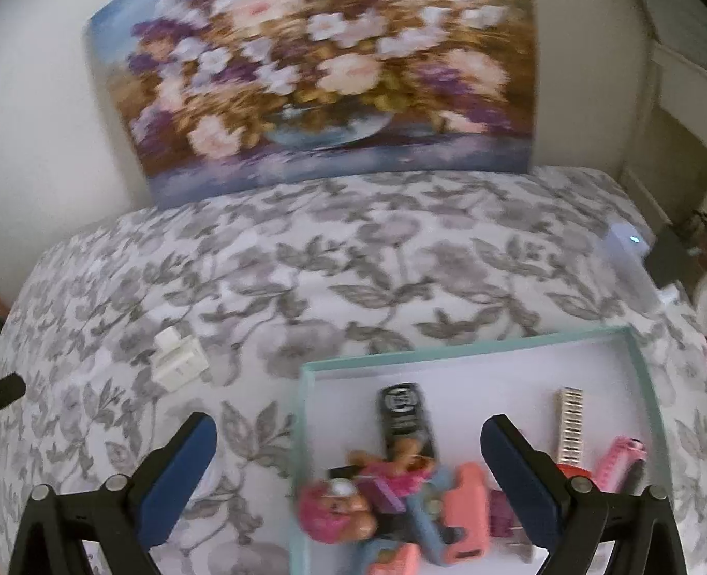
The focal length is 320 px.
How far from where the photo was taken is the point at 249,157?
412 millimetres

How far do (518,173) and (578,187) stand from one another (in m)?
0.099

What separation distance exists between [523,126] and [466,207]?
157 mm

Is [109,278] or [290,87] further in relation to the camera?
[109,278]

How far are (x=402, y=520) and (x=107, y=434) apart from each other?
0.992 ft

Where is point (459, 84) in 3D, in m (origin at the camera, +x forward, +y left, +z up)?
(0.324, -0.132, 0.256)

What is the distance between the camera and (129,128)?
14.19 inches

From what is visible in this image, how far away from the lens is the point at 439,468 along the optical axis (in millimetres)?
180

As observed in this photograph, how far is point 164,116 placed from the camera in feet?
1.171

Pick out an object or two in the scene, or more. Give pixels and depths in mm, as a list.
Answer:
- tablecloth [340, 278]: 314 mm
- tray [300, 474]: 189 mm
- white clip [180, 358]: 247 mm

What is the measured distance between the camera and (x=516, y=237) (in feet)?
1.048

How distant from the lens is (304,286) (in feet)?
1.028

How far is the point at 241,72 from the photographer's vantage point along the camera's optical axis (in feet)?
1.066

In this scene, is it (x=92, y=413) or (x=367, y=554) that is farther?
(x=92, y=413)

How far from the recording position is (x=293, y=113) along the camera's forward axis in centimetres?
36.8

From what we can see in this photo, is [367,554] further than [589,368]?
No

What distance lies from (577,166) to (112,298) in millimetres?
775

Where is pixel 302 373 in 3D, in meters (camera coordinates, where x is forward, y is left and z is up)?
(0.223, 0.037, -0.062)
